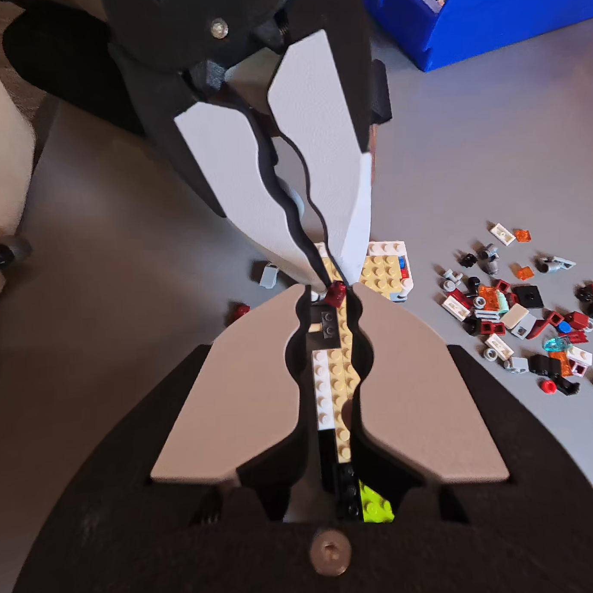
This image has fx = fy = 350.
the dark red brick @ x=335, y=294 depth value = 15 centimetres
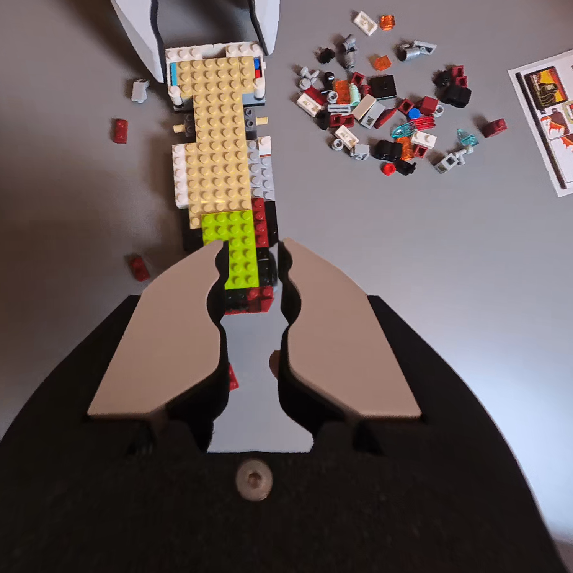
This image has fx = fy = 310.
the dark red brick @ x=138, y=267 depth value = 20 centimetres
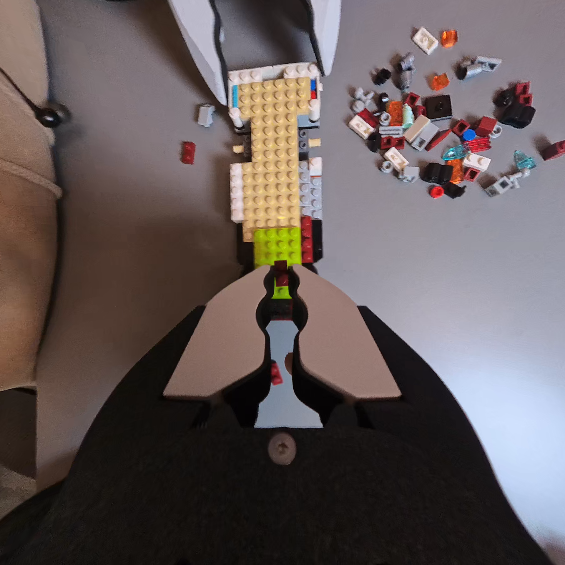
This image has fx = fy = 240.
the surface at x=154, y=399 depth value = 6 centimetres
